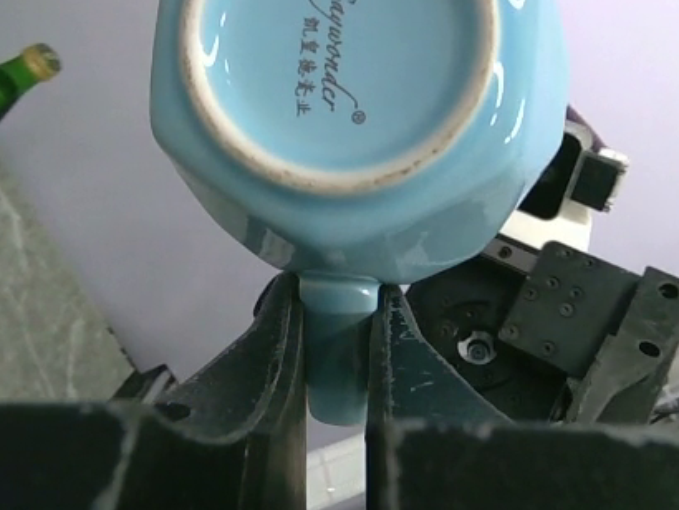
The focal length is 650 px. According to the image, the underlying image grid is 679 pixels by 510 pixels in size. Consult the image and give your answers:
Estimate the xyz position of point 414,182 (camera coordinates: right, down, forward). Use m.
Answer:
(0.011, -0.011, 0.096)

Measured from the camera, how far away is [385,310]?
4.71 inches

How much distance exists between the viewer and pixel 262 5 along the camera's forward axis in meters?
0.10

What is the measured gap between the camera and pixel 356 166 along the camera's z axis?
9.7 cm

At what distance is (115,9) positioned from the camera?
0.70m

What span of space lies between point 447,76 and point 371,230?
0.085 feet

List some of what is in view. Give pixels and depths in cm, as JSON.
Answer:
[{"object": "handle", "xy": [340, 343], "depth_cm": 10.3}]

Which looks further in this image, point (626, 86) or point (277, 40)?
point (626, 86)

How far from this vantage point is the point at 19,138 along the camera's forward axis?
0.75 meters

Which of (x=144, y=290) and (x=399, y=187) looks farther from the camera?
(x=144, y=290)

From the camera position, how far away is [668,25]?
70.7cm

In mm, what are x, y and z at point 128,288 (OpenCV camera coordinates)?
(-254, 40, 800)

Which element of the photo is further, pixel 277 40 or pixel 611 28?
pixel 611 28

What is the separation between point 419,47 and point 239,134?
1.19 inches

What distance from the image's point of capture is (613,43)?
712 mm

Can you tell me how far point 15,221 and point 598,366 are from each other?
64.4cm

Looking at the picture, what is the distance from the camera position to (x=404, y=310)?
121 millimetres

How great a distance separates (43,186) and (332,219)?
0.76 meters
